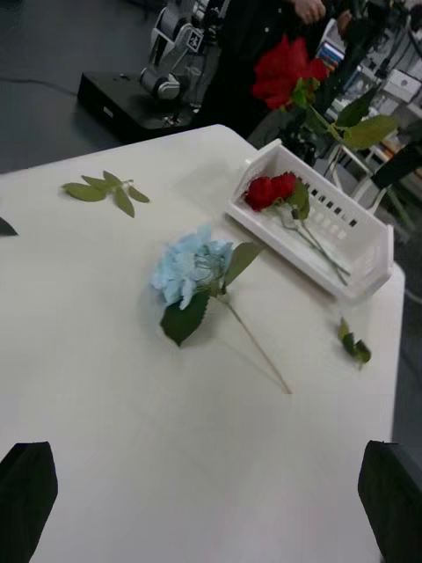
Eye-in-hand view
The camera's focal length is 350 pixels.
From the camera's view, which of left or right makes the statement 'the red flower located at [259, 194] lies to the ___ of the blue flower located at [188, 266]' true?
a. left
b. right
b.
A box must be placed so both the red flower located at [259, 194] and the blue flower located at [188, 266] are to its left in the image. Which one should it sit just beside, the red flower located at [259, 194] or the blue flower located at [188, 266]?
a. the red flower
b. the blue flower
a.
